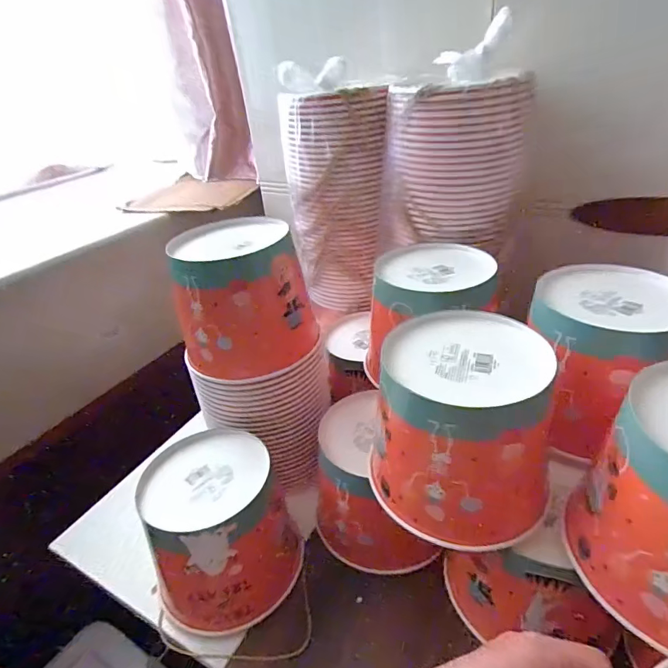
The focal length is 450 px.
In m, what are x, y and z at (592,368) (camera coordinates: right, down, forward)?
(0.221, 0.029, 0.382)

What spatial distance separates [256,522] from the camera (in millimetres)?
432

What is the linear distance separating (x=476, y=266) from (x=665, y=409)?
0.24m

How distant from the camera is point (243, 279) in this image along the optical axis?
1.478 ft

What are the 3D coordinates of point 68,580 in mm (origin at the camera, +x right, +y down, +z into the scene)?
(-420, 390, 704)

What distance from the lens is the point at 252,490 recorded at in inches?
16.97

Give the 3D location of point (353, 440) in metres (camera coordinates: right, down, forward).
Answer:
(0.021, 0.115, 0.480)

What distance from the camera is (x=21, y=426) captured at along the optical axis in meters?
0.77

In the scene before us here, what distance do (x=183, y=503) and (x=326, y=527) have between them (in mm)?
169

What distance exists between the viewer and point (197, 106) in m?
1.18

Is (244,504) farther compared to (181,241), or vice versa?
(181,241)

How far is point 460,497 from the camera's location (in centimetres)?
33.8

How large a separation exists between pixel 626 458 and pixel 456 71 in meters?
0.44

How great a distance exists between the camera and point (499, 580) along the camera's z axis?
385 millimetres

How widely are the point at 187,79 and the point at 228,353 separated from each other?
3.220 feet

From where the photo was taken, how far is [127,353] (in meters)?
0.95

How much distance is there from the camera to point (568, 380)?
1.287 feet

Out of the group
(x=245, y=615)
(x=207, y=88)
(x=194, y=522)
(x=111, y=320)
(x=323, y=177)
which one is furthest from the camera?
(x=207, y=88)

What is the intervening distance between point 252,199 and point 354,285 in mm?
482

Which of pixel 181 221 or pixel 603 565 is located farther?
pixel 181 221

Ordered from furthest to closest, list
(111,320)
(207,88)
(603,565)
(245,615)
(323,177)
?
(207,88), (111,320), (323,177), (245,615), (603,565)

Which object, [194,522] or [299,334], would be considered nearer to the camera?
[194,522]

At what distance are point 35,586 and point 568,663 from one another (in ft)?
2.35
